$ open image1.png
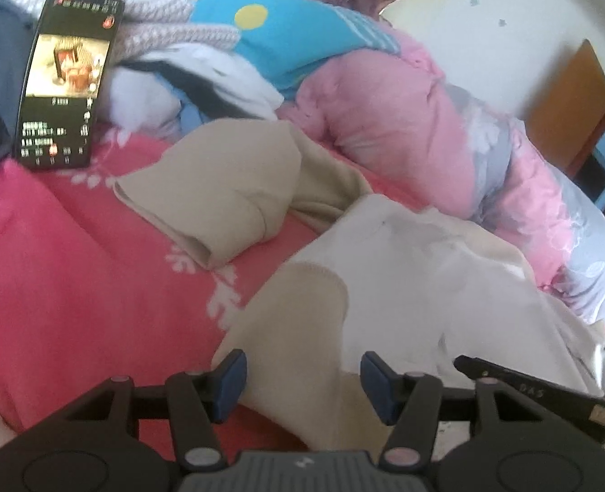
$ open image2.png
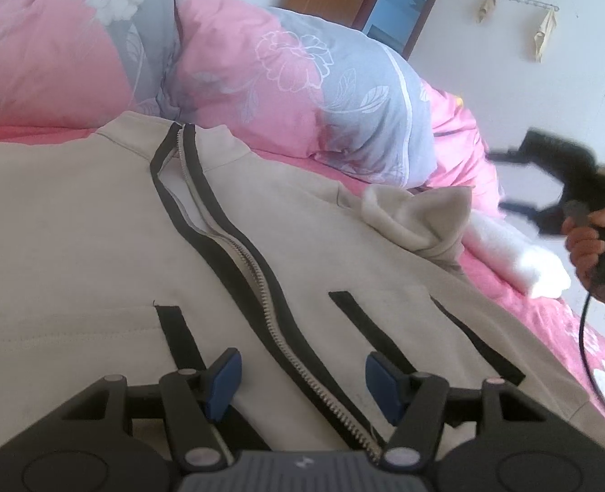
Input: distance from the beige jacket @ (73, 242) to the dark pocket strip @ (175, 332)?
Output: approx. 9.3 cm
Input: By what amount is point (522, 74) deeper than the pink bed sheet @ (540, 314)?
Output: approx. 82.7 cm
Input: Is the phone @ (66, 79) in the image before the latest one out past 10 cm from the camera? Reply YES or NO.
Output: YES
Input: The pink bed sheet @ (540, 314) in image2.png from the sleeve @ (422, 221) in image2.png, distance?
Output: approx. 26.3 cm
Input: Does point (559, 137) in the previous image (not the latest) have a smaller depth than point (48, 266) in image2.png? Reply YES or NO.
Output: NO
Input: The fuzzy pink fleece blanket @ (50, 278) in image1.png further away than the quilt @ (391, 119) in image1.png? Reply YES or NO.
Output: NO
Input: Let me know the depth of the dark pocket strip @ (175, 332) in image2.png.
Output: approx. 14.9 cm
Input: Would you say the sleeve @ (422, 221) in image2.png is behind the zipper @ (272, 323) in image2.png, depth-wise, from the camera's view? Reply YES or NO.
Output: YES
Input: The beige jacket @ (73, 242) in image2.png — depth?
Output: approx. 17.1 cm
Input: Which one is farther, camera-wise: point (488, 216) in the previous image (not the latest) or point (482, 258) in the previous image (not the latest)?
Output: point (488, 216) in the previous image (not the latest)
